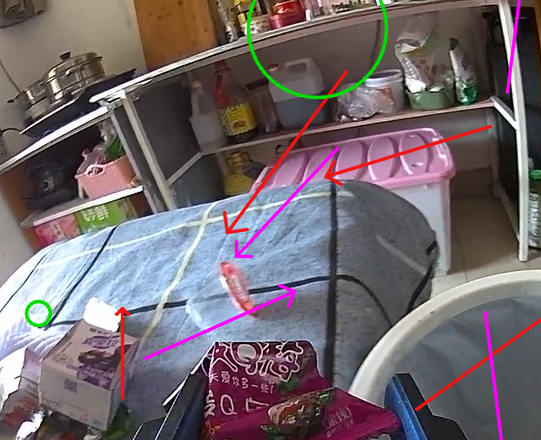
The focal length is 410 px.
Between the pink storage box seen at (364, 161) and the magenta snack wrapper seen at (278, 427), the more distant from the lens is the pink storage box.
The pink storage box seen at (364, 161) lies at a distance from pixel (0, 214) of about 1320 mm.
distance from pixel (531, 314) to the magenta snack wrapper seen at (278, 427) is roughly 237 mm
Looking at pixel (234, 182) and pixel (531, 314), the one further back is pixel (234, 182).
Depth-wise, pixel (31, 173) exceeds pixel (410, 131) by 199 mm.
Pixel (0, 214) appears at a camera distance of 1321 mm.
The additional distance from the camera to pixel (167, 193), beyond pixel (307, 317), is 911 mm.
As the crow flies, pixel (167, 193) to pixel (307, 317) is 983 mm.
